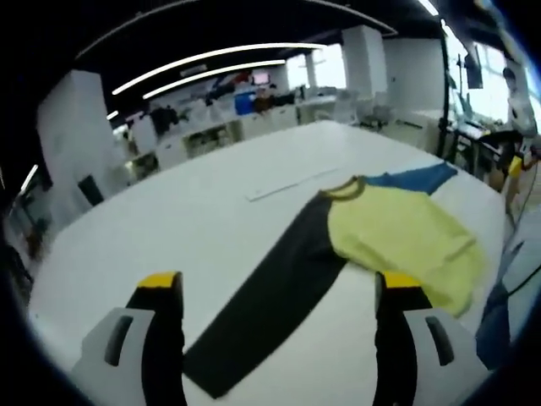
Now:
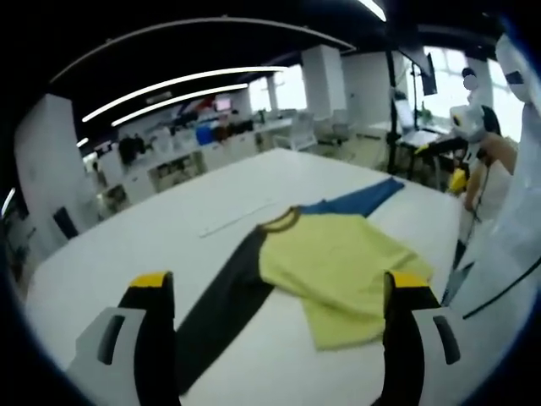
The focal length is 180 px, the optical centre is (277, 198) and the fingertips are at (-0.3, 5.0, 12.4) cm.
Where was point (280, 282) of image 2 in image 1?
[353, 253]
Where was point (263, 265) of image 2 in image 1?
[333, 232]
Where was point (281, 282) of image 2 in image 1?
[355, 254]
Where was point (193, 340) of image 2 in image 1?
[249, 320]
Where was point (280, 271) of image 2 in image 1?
[352, 242]
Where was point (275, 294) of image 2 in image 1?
[348, 268]
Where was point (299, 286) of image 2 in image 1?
[375, 259]
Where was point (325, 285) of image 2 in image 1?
[401, 261]
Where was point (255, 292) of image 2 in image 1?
[325, 264]
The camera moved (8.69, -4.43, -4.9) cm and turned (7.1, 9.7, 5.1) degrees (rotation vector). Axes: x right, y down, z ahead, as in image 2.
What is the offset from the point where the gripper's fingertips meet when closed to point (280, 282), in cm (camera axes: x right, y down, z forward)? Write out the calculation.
Match in image 1: (353, 253)
Lens distortion: too large to triangulate
Depth ~ 31.8 cm
Right of the camera ~ 0.5 cm
Down from the camera ~ 16.1 cm
Offset = (right, down, depth) - fingertips = (0.5, 16.1, 31.8) - (-0.3, 5.0, 12.4) = (0.8, 11.1, 19.4) cm
Between the fingers? no
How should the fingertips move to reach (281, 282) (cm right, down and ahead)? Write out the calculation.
Match in image 1: (355, 254)
Lens distortion: too large to triangulate
Depth ~ 31.5 cm
Right of the camera ~ 0.9 cm
Down from the camera ~ 16.1 cm
Offset = (right, down, depth) - fingertips = (0.9, 16.1, 31.5) - (-0.3, 5.0, 12.4) = (1.2, 11.1, 19.1) cm
Between the fingers? no
